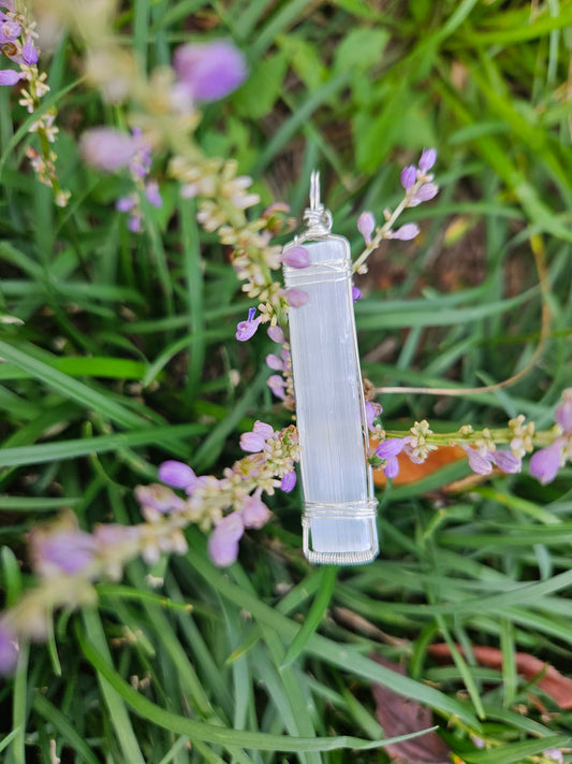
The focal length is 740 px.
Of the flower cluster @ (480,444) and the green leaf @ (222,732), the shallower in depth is the flower cluster.
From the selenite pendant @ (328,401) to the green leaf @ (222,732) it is 0.069 metres.
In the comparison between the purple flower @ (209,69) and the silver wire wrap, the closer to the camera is the purple flower.
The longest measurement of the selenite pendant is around 0.069 metres.
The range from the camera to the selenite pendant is 0.133 metres.
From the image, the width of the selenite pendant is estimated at 0.012 metres.
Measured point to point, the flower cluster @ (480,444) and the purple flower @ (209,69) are 0.066 metres apart.
